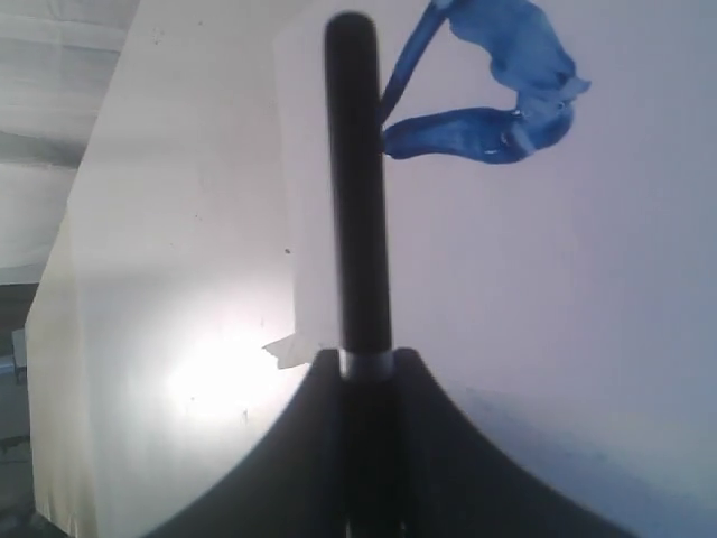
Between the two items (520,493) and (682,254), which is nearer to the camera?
(520,493)

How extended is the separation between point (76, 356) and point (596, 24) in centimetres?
120.8

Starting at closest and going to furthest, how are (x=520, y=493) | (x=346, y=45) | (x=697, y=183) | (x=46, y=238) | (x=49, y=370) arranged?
(x=520, y=493) < (x=346, y=45) < (x=697, y=183) < (x=49, y=370) < (x=46, y=238)

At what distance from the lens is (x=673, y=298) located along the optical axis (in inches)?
6.61

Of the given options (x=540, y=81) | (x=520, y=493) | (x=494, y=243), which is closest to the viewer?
(x=520, y=493)

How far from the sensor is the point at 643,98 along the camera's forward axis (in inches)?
6.82

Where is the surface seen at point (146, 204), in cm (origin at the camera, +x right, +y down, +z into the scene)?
(-25.1, -4.8, 66.1)

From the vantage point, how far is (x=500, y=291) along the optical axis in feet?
0.726

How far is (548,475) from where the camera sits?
207 mm

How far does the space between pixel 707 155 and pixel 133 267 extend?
0.685 metres

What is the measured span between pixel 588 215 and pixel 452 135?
7.4cm

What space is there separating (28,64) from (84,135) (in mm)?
278

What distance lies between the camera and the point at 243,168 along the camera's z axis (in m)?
0.425

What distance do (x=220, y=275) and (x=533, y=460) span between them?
323 mm

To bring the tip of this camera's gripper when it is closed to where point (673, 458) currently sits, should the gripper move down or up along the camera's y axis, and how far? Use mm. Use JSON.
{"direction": "down", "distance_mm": 32}

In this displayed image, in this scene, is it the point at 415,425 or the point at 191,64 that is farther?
the point at 191,64

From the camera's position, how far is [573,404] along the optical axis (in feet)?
0.648

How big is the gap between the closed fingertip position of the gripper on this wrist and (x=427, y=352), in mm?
142

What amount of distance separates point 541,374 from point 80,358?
1123mm

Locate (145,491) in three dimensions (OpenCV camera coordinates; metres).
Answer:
(-0.273, 0.317, 0.718)

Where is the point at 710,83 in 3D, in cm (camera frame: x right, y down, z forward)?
(10.0, -4.6, 15.8)

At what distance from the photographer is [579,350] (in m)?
0.194

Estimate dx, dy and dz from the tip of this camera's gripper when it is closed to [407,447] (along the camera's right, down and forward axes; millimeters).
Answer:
(6, -3, -35)

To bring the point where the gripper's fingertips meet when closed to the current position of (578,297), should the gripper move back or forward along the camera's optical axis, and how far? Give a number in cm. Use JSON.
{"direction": "forward", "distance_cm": 7.3}

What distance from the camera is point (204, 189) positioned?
0.494 meters

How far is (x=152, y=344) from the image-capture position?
25.89 inches

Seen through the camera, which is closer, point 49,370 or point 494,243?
point 494,243
